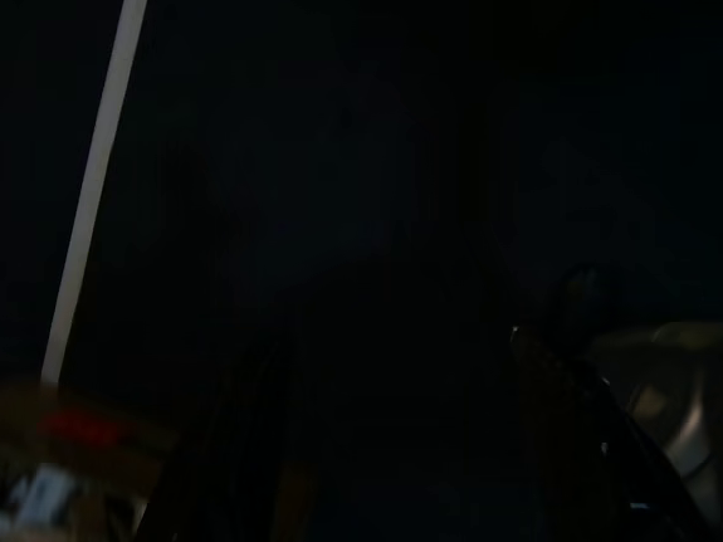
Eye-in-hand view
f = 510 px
**The surface at [366, 147] is how far from the camera? Use a full sentence.**
From the look of it, the surface at [366, 147] is 59.7 cm from the camera.

**Work out how far the pale strip at pixel [94, 181] is from the camera's viewpoint. Use a full sentence.**
The estimated depth of the pale strip at pixel [94, 181] from the camera is 64.5 cm.

**How far away does the surface at [585, 277] sit from the point where this was shot? Use a full sentence.**
The distance from the camera to the surface at [585, 277] is 57.3 cm.

**Work out how far the surface at [372, 146] is from the camera's viewpoint. Use a full sentence.**
The range from the camera to the surface at [372, 146] is 59.6 cm.

**How far from the camera would you say the surface at [118, 15] is? Use a full sentence.**
The estimated depth of the surface at [118, 15] from the camera is 63.4 cm.

